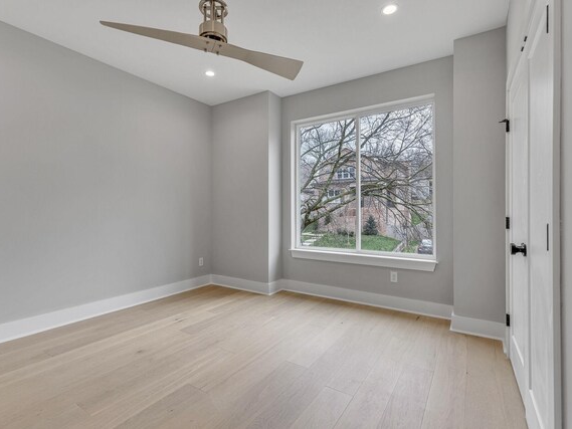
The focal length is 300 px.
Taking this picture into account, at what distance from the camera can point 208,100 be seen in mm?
4327

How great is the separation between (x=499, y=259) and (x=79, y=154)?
4081 mm

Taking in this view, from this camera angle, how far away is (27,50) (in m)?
2.62

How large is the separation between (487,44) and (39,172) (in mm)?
4211

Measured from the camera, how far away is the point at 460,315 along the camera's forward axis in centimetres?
278

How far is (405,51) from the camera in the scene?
3027 mm

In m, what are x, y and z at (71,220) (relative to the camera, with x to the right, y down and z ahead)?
(-2.15, 0.06, 2.94)

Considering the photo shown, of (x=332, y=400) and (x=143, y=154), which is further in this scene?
(x=143, y=154)

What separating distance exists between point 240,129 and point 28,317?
316 cm

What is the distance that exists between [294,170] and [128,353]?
2872mm

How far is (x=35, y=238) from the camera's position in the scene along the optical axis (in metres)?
2.68

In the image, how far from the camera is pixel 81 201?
3.02 metres

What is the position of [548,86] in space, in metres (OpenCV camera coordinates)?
(1.06, -0.52, 1.24)

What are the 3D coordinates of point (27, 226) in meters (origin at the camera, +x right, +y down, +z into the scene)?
(-2.33, 0.11, 2.63)

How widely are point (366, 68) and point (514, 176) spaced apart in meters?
1.95

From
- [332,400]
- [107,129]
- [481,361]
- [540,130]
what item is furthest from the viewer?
[107,129]

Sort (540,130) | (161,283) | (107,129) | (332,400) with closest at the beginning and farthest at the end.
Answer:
(540,130), (332,400), (107,129), (161,283)

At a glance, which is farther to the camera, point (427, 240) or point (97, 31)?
point (427, 240)

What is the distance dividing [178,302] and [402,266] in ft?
8.71

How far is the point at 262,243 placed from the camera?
4032mm

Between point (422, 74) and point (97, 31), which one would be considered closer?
point (97, 31)

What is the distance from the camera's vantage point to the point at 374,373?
2097 millimetres

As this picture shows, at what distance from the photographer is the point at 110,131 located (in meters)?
3.26
